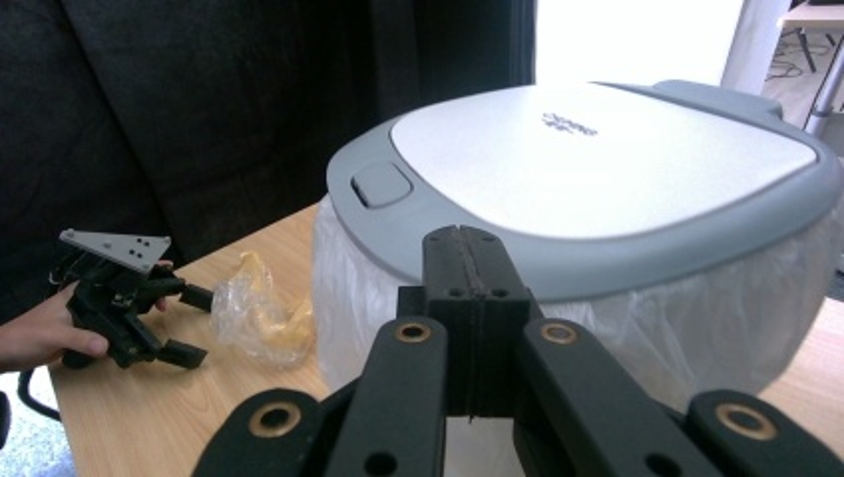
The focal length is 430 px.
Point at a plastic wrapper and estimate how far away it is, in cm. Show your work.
Position in the image: (255, 322)
Endpoints: (221, 284), (307, 350)
Apparent span = sqrt((307 - 221)**2 + (350 - 284)**2) = 108 px
Physical span ~ 10.2 cm
Depth = focal length * physical span / apparent span = 430 * 10.2 / 108 = 40.6 cm
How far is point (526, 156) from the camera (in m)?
0.185
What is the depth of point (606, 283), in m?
0.125
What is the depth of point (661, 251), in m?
0.129
